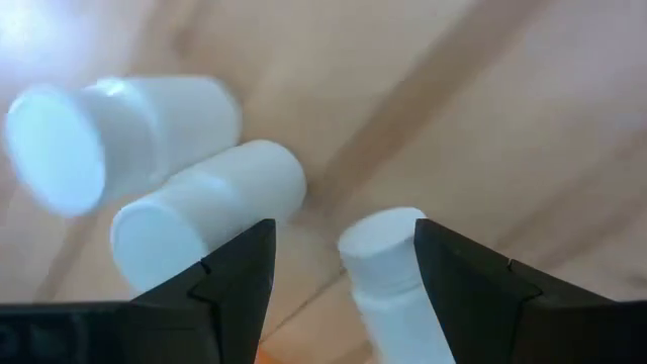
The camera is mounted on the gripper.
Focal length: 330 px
Between pixel 364,81 and pixel 173,214, which is further from where the shot was taken?

pixel 364,81

From the camera's viewpoint, is pixel 276,296 closer in than pixel 618,57? Yes or no?

no

What is the distance between pixel 276,296 and pixel 84,27, measured point to point? Report lengths in cm.

16.7

